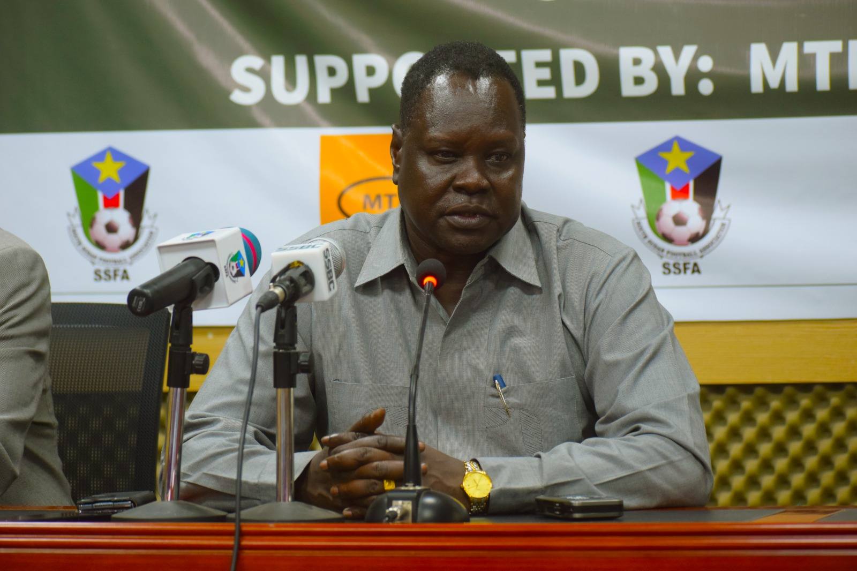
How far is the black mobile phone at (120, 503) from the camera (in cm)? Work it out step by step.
Opposite edges: (77, 506), (154, 500)
Actual size across the view ≈ 8.4 cm
Size in pixels = sqrt((154 - 77)^2 + (506 - 500)^2) = 77 px
Focal length ≈ 3390 px
Depth = focal length * actual size / size in pixels = 3390 * 8.4 / 77 = 369.8 cm
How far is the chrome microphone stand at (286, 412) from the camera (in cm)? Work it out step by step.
Opposite edges: (289, 304), (289, 522)
Actual size across the view ≈ 22.9 cm
Size in pixels = 522 - 304 = 218 px
Depth = focal length * actual size / size in pixels = 3390 * 22.9 / 218 = 356.1 cm
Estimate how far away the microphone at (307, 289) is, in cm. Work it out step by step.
Opposite edges: (262, 310), (337, 243)
Actual size across the view ≈ 10.7 cm
Size in pixels = sqrt((337 - 262)^2 + (310 - 243)^2) = 101 px
Depth = focal length * actual size / size in pixels = 3390 * 10.7 / 101 = 359.1 cm
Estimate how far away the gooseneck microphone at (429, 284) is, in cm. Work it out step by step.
Opposite edges: (433, 259), (406, 486)
Actual size across the view ≈ 24.3 cm
Size in pixels = sqrt((433 - 406)^2 + (486 - 259)^2) = 229 px
Depth = focal length * actual size / size in pixels = 3390 * 24.3 / 229 = 359.7 cm
